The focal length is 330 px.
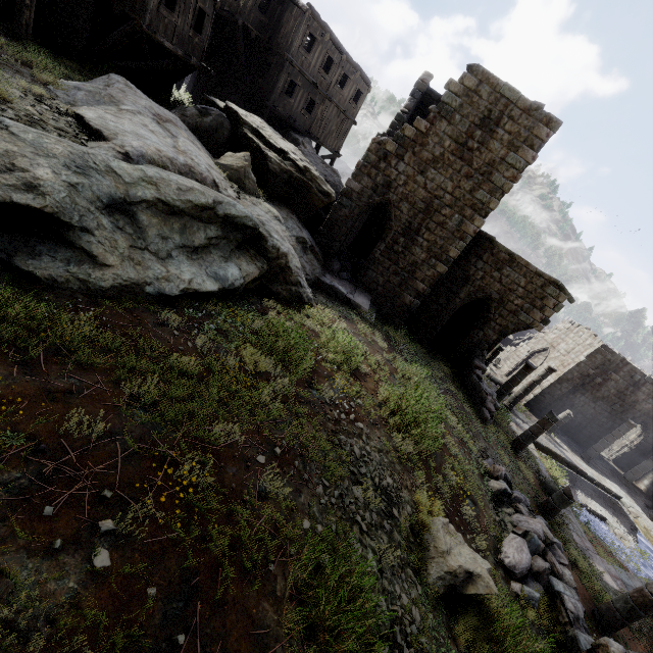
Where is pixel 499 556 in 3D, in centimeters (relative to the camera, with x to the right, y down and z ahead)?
(424, 563, 800)

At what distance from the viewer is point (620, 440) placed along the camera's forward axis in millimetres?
26031

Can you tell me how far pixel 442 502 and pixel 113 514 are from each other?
657 centimetres

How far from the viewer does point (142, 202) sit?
644 centimetres

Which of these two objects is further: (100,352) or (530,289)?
(530,289)

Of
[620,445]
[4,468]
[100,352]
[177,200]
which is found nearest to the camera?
[4,468]

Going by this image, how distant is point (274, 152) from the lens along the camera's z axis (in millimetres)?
14062

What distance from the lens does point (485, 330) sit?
55.5 feet

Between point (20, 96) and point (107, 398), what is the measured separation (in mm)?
7730

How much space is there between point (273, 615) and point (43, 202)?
6.14m

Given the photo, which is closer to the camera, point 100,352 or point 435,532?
point 100,352

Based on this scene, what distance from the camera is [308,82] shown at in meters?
22.7

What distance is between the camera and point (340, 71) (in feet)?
79.0

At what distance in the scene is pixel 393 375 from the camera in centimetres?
1066

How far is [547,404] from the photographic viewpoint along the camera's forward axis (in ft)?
81.1

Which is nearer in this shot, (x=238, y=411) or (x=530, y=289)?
(x=238, y=411)

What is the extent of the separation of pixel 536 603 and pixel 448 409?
555cm

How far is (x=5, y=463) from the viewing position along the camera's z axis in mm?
2811

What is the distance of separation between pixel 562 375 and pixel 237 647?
27393 millimetres

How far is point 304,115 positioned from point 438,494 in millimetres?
25901

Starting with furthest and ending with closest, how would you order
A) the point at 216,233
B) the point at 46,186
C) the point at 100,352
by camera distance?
the point at 216,233
the point at 46,186
the point at 100,352

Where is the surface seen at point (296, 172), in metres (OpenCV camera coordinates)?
(-1.26, -6.43, 13.66)

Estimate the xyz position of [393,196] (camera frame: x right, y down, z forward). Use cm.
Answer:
(298, -580, 1455)
